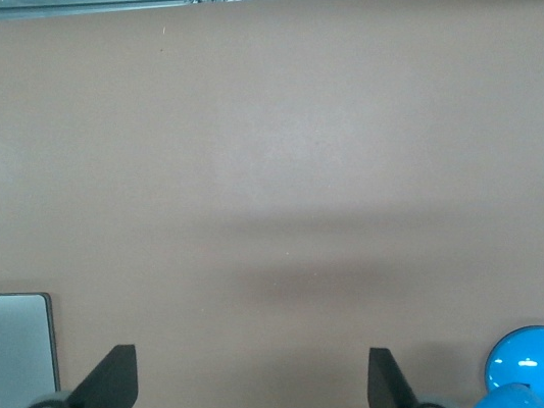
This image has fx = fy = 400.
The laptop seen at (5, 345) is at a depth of 23 inches.
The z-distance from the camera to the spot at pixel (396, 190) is 21 inches.
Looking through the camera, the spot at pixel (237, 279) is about 22 inches away.
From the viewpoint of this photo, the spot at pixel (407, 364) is 22 inches away.
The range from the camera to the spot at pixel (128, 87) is 22 inches.
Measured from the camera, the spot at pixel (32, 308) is 23 inches away.
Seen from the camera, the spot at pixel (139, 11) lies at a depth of 21 inches.
